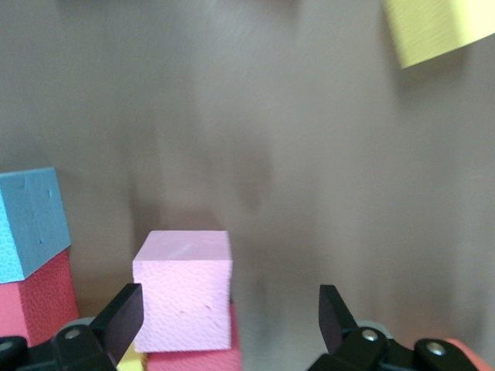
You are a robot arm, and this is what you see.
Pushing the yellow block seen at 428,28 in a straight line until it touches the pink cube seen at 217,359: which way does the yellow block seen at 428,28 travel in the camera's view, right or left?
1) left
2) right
1)
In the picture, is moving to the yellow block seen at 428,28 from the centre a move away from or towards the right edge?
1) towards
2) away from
1)
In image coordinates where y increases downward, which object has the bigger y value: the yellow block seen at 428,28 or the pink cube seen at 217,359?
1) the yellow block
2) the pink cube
2)
